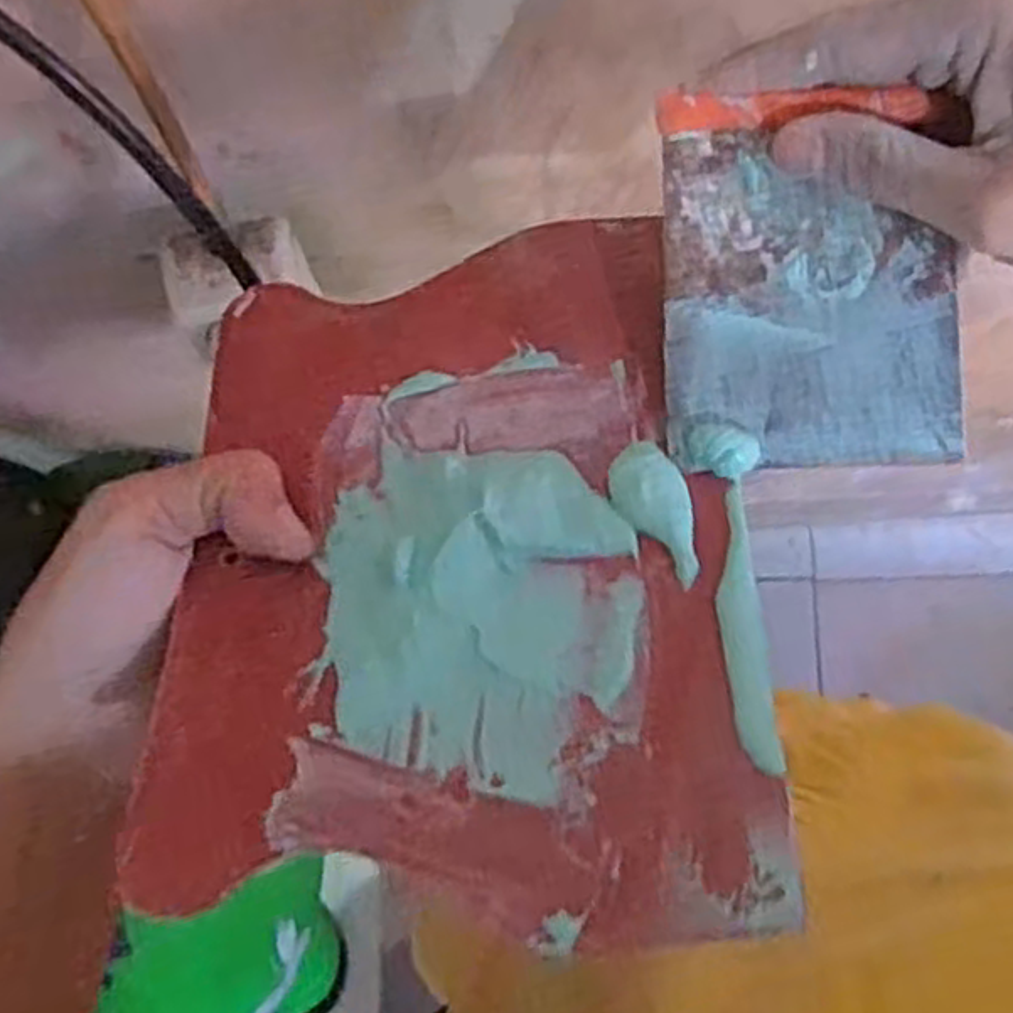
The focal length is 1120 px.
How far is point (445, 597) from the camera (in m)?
0.283
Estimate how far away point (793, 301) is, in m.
0.293
